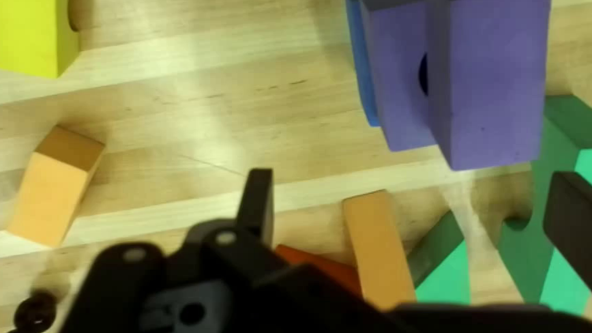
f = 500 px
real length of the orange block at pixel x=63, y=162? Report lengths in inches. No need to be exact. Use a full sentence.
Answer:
The real-world length of the orange block at pixel x=63, y=162 comes to approximately 3 in.
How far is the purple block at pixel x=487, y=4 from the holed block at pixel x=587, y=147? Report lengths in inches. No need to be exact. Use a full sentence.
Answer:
Taking depth into account, the purple block at pixel x=487, y=4 and the holed block at pixel x=587, y=147 are 6 in apart.
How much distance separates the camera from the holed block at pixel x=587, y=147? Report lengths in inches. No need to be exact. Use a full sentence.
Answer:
The holed block at pixel x=587, y=147 is at a depth of 12 in.
